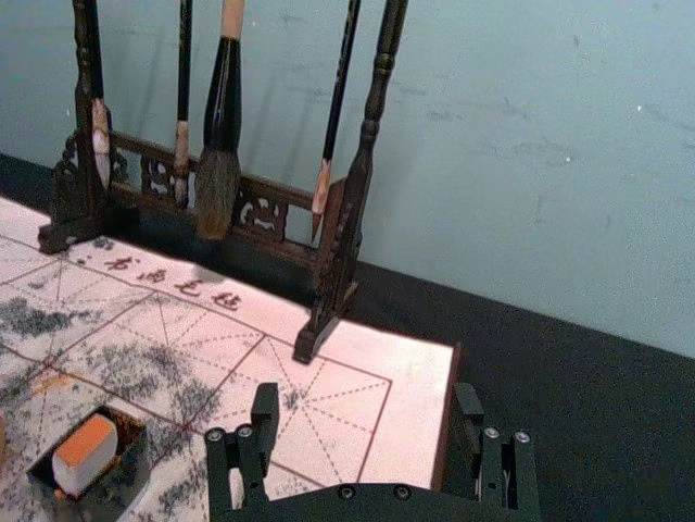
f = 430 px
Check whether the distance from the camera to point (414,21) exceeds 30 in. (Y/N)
N
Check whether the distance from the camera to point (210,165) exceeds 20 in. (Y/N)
N
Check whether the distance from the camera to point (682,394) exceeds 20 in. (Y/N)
N
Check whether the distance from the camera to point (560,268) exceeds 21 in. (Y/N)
N
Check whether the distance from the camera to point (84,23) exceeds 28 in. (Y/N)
N
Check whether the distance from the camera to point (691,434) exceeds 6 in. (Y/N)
Y
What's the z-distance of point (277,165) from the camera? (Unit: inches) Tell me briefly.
Approximately 17.7 in.
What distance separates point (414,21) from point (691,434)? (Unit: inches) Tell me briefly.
Looks like 15.3 in.
